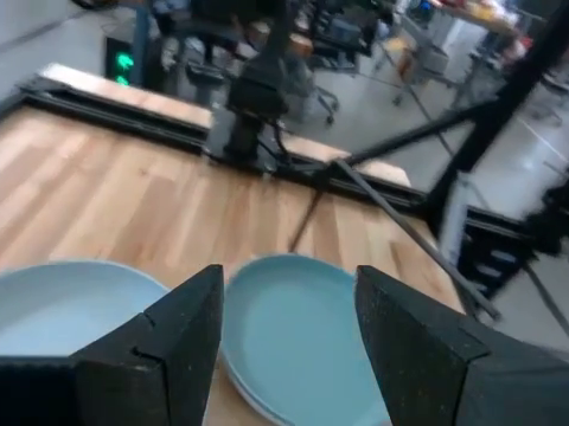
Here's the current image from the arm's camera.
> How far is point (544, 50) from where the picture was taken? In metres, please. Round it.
0.55 metres.
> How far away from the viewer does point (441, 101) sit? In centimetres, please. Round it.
415 centimetres.
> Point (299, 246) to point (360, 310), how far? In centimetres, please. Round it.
45 centimetres.
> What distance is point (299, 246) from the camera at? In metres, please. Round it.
0.55 metres.
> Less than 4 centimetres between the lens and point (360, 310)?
No.
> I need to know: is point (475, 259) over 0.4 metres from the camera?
Yes.
